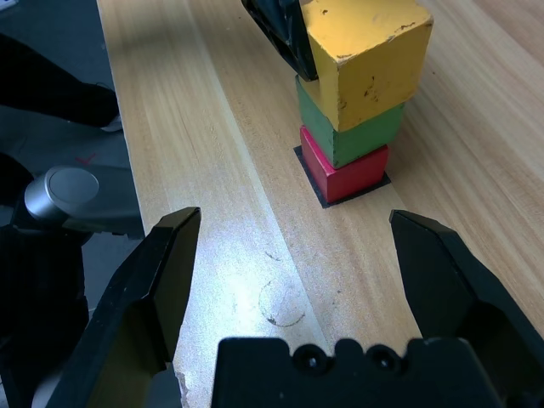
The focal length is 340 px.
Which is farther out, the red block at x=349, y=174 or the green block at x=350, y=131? The farther one is the red block.
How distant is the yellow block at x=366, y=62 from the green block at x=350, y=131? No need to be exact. Estimated: 40 mm.
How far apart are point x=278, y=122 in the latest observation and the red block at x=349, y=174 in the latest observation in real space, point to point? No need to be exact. Looks like 87 mm.
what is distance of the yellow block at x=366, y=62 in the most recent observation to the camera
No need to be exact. The depth is 128 mm.
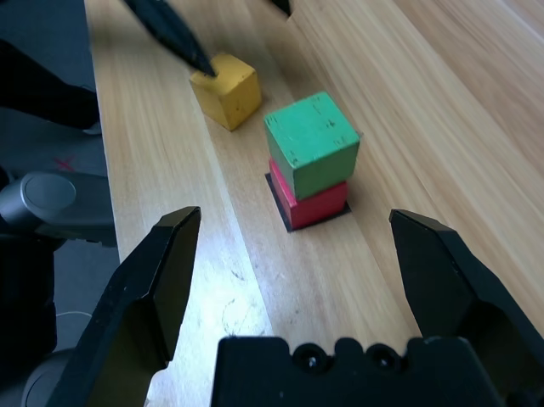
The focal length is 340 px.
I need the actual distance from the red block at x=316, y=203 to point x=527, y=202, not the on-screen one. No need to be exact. Looks like 150 mm.
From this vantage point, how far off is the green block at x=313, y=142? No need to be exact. 180 mm from the camera.
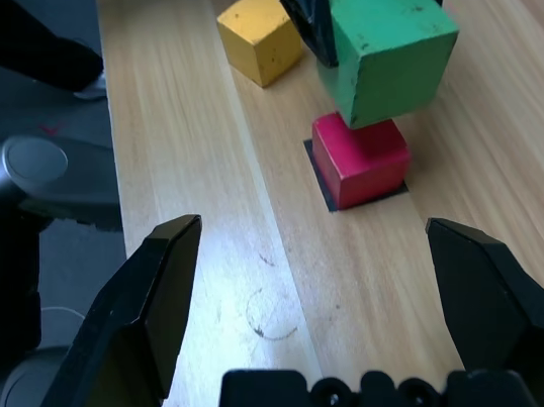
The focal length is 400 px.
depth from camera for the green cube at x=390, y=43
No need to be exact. Its depth is about 145 mm.
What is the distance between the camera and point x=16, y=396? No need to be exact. Looks like 350 mm.
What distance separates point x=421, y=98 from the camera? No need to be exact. I'd estimate 172 mm.
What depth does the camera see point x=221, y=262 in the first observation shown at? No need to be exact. I'd estimate 218 mm.
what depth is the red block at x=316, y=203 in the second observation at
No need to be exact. It's about 217 mm away.
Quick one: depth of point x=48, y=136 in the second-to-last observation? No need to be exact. The depth is 1268 mm.
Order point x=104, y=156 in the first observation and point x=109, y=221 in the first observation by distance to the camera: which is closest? The closer one is point x=109, y=221 in the first observation.
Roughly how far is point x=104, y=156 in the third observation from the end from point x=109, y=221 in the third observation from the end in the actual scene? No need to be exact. 896 mm
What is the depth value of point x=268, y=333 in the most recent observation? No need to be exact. 207 mm from the camera.
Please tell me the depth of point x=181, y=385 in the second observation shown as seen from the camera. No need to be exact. That's 202 mm.
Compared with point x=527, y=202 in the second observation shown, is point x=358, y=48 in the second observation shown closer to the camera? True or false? false
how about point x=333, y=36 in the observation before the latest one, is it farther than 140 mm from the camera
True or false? true
